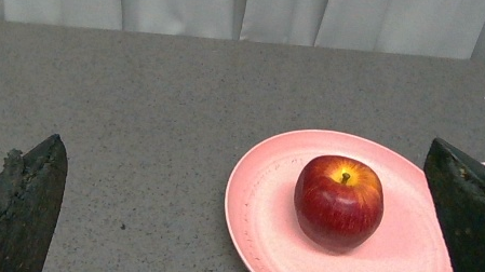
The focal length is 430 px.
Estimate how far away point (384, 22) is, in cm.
69.9
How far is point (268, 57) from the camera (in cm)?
68.3
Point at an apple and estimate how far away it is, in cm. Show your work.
Pixel: (338, 190)
Endpoints: (338, 155), (338, 250)
Span in pixels = 250 − 155 = 95 px
Real span ≈ 8.2 cm
Depth = focal length × real span ÷ span in pixels = 430 × 8.2 ÷ 95 = 37.1 cm
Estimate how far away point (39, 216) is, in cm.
8.5
